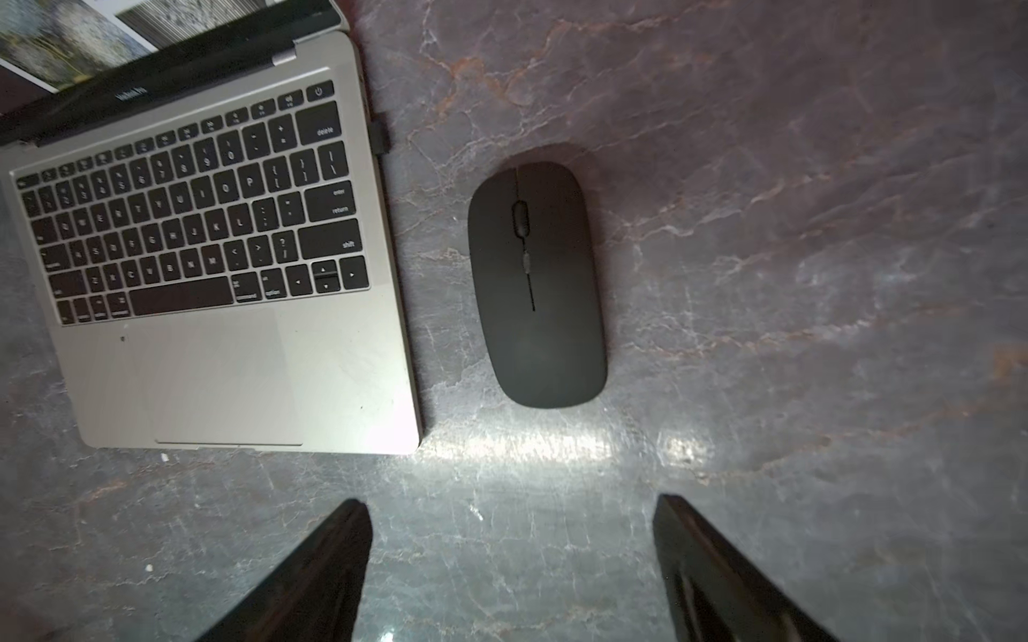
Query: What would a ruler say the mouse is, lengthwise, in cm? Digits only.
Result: 11.0
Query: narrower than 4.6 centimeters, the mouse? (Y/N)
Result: N.
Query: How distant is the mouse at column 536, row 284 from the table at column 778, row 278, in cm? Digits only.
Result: 10.6
